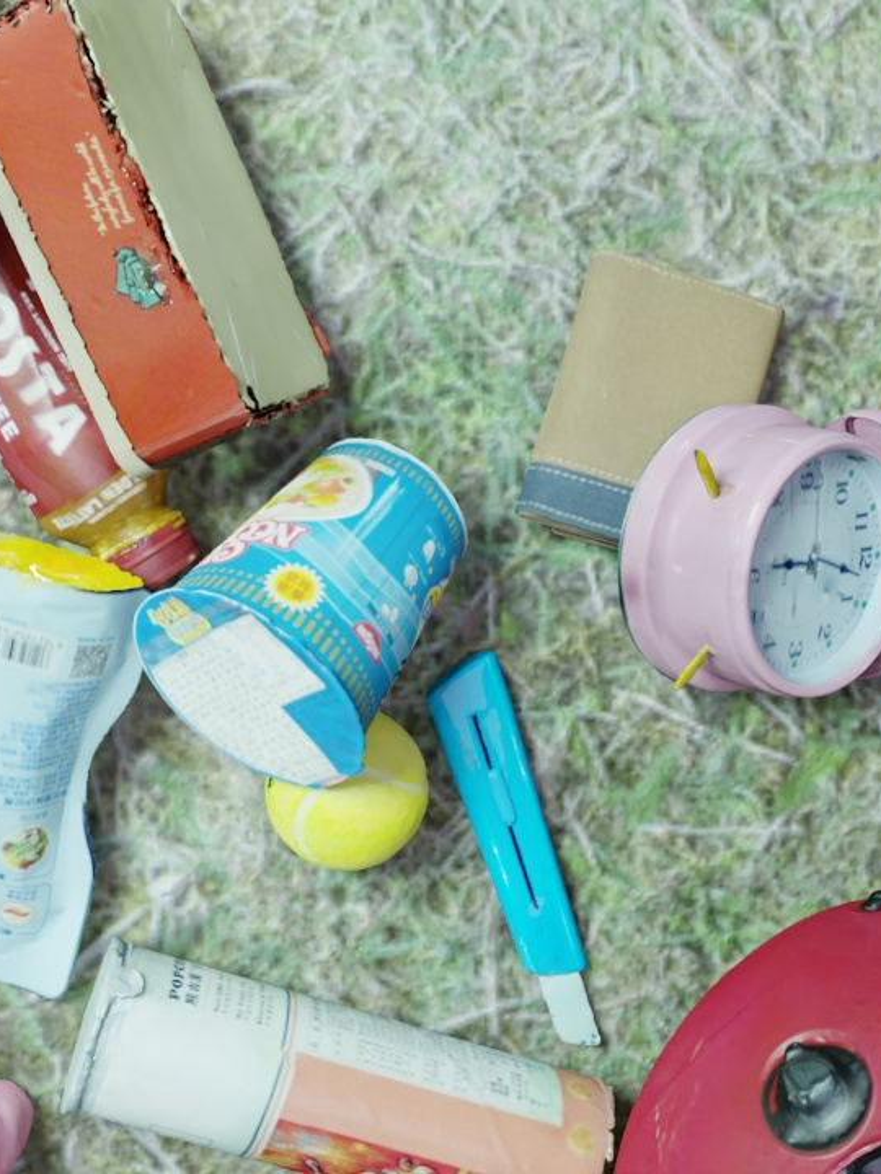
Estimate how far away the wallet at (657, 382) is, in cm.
61.6
